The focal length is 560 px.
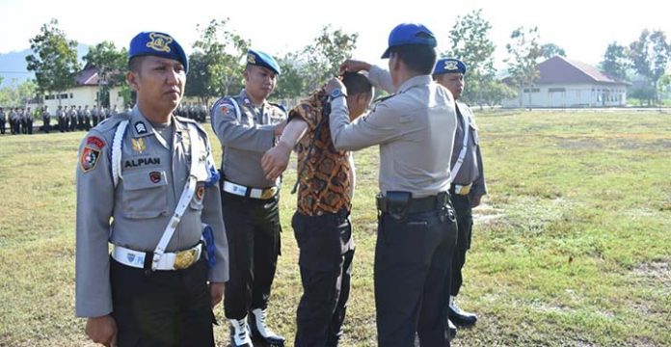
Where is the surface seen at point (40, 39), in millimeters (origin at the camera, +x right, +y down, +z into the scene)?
(-19796, -9010, 37312)

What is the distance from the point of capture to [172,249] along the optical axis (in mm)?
2385

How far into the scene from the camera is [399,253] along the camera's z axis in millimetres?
2799

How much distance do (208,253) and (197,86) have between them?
47.2 m

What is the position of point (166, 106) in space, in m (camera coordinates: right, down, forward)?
(-0.73, -0.29, 2.40)

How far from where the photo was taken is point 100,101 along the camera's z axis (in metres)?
48.2

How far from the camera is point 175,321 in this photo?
7.98 ft

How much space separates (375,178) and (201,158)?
31.1ft

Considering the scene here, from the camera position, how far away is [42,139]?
25891 mm

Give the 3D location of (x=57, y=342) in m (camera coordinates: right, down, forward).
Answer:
(-2.01, 1.22, 4.02)

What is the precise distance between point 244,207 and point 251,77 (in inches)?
34.8

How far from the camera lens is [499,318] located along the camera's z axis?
4312 mm

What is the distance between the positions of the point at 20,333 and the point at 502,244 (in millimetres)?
4835

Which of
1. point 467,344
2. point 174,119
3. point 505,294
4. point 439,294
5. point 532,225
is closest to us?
point 174,119

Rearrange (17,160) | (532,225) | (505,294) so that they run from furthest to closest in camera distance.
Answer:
(17,160)
(532,225)
(505,294)

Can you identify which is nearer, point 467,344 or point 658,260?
point 467,344

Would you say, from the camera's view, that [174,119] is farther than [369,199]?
No

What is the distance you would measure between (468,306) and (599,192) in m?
6.19

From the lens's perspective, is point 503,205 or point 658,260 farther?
point 503,205

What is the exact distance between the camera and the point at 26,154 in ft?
59.3

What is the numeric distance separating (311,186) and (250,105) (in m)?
1.01

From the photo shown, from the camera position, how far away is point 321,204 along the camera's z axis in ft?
10.0

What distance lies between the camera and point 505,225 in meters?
7.34
